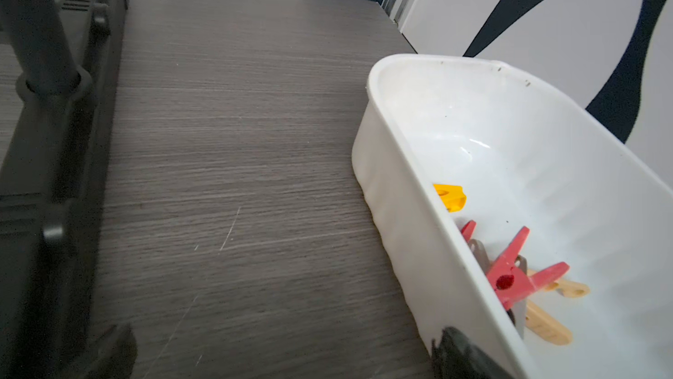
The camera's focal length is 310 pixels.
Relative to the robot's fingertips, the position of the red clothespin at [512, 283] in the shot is higher.
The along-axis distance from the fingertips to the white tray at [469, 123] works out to 16.6 cm.
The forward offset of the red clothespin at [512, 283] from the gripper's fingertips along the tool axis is 5.8 cm.
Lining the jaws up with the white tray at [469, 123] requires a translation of 13.6 cm right and 0.8 cm up.
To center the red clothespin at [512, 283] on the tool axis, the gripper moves 11.5 cm right and 3.7 cm down.
